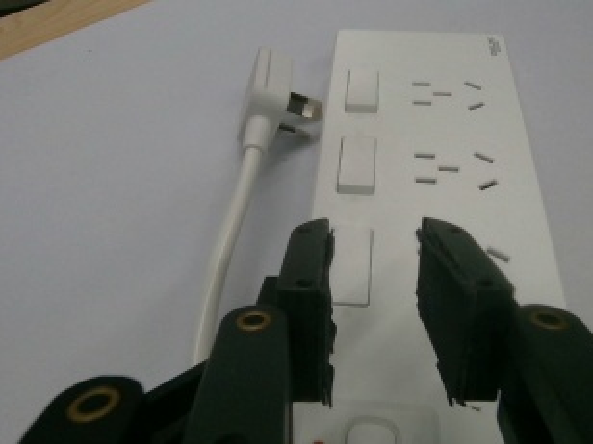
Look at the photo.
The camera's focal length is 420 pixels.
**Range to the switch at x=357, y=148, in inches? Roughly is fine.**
Estimated at 7 in.

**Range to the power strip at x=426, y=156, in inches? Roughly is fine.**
Estimated at 7 in.

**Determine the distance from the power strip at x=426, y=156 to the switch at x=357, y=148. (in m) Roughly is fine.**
Looks like 0.03 m.

